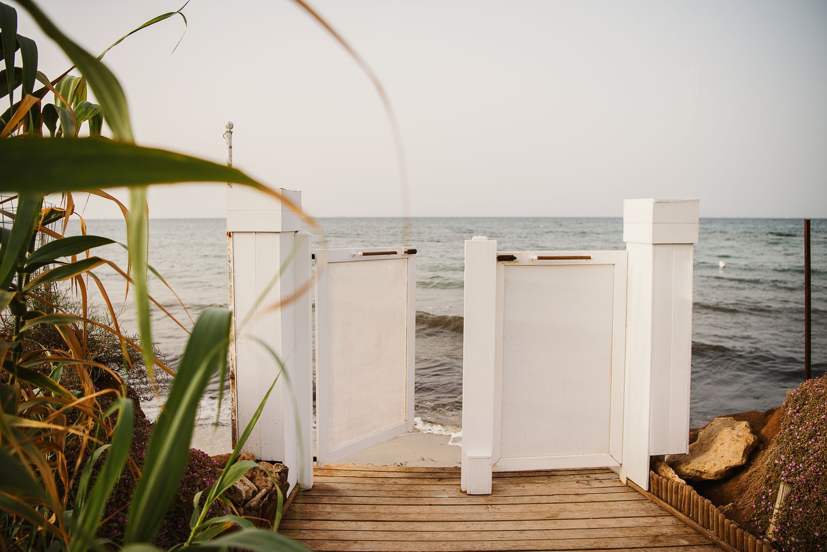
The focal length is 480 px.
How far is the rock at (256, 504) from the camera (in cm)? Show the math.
Opposite edges: (266, 487), (255, 517)
Physical size ~ 13.2 cm
Size in pixels = sqrt((266 - 255)**2 + (517 - 487)**2) = 32 px
Depth = focal length * physical size / size in pixels = 480 * 13.2 / 32 = 198.0 cm
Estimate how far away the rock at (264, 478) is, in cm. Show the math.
Opposite edges: (244, 475), (286, 475)
Physical size ~ 19.3 cm
Size in pixels = 286 - 244 = 42 px
Depth = focal length * physical size / size in pixels = 480 * 19.3 / 42 = 220.6 cm
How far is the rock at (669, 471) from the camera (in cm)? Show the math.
Opposite edges: (657, 459), (683, 483)
Physical size ~ 18.7 cm
Size in pixels = sqrt((683 - 657)**2 + (483 - 459)**2) = 35 px
Depth = focal length * physical size / size in pixels = 480 * 18.7 / 35 = 256.5 cm
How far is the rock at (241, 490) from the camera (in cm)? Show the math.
Opposite edges: (231, 500), (251, 482)
Physical size ~ 11.5 cm
Size in pixels = sqrt((251 - 231)**2 + (500 - 482)**2) = 27 px
Depth = focal length * physical size / size in pixels = 480 * 11.5 / 27 = 204.4 cm
